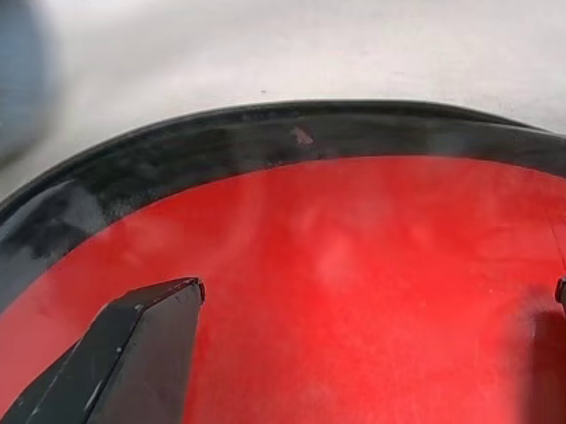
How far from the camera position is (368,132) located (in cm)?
15.0

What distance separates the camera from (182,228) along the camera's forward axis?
13.6cm

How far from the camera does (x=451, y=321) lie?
10.4 cm

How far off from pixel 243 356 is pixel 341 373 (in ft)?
0.07

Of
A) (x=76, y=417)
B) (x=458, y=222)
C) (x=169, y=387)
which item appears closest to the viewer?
(x=76, y=417)

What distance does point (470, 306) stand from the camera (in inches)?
4.15

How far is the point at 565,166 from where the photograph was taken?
0.413 ft

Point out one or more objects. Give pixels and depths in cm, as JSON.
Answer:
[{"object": "paddle", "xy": [351, 276], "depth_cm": 11.6}]

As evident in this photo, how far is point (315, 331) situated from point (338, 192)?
4.1cm

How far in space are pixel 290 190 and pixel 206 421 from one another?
61mm

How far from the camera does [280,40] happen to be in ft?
0.76

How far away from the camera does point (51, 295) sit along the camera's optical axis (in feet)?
0.42

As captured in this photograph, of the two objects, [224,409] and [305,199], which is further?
[305,199]

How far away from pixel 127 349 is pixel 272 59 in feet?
0.56

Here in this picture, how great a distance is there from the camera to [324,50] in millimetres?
220

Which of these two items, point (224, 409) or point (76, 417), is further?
point (224, 409)

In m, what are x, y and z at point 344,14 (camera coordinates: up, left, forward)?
(0.086, -0.027, 0.241)

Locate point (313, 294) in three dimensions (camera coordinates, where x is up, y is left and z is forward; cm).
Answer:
(-1.7, -0.7, 11.4)
